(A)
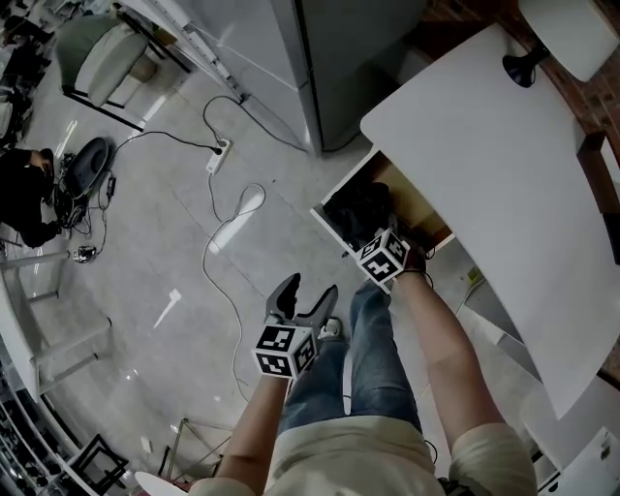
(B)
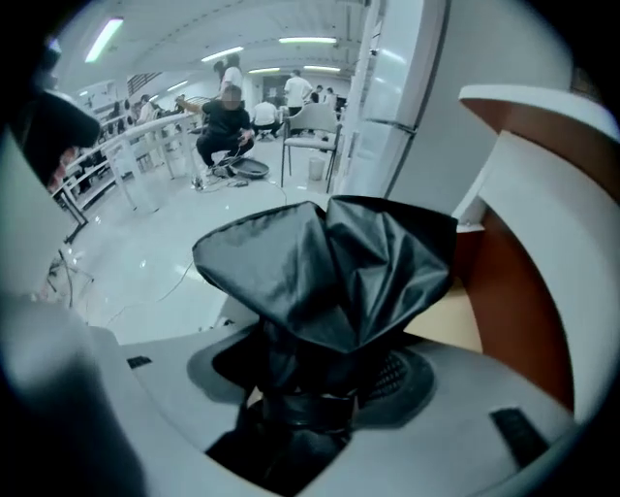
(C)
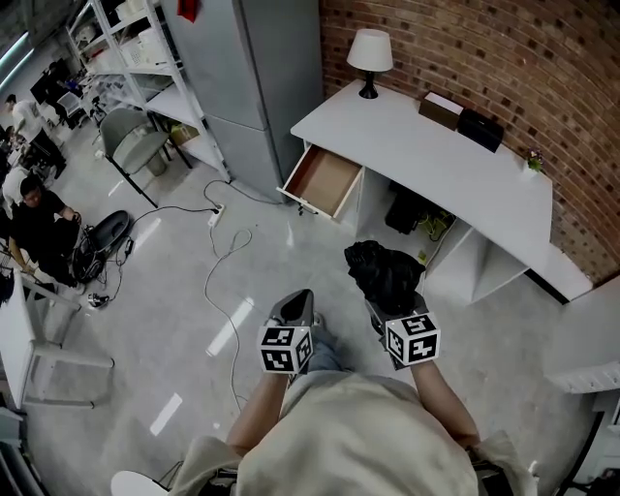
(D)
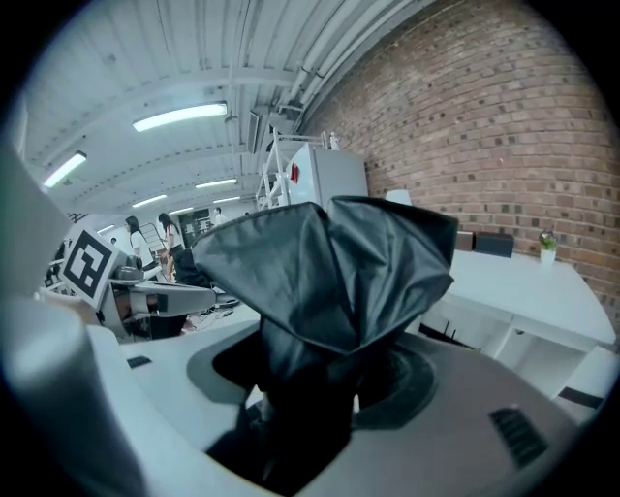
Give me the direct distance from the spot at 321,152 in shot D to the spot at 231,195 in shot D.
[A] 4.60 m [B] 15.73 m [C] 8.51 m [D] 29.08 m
[A]
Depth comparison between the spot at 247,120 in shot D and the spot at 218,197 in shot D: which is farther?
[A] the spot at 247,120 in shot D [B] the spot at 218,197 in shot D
[B]
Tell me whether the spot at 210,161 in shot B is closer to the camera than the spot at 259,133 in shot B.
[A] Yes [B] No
[A]
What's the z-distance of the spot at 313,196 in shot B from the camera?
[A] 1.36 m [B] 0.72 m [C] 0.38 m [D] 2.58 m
[A]
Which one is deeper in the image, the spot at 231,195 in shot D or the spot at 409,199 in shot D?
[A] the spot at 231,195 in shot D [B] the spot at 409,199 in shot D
[A]
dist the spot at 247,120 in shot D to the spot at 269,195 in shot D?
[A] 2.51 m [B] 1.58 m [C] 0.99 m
[B]
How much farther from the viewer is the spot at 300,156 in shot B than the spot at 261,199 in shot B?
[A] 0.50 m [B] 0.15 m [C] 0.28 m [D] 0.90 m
[D]
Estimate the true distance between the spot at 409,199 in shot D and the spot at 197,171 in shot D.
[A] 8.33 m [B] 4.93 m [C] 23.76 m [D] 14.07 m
[B]
